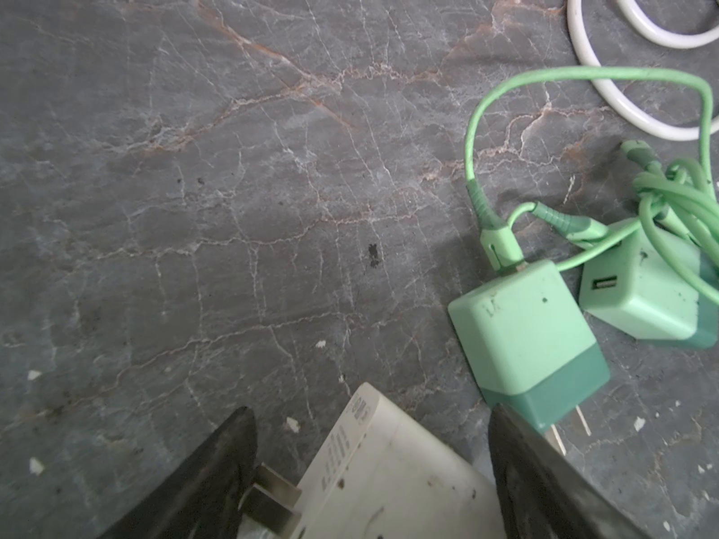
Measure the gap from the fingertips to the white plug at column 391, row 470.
About 13 millimetres.
